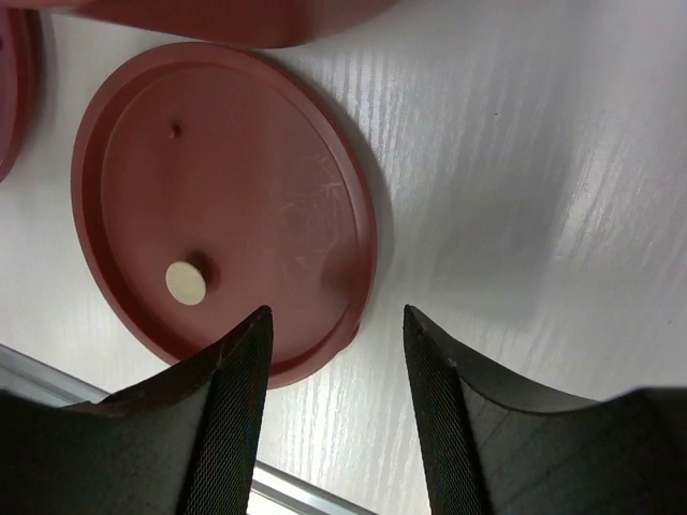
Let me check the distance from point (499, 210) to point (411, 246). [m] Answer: Estimated: 0.033 metres.
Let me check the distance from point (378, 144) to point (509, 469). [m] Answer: Estimated: 0.113 metres.
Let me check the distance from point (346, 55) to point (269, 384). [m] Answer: Estimated: 0.136 metres.
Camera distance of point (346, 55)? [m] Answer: Its depth is about 0.140 metres.
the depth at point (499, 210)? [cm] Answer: Maybe 13.9 centimetres.
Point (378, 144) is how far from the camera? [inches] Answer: I'd say 5.8 inches.
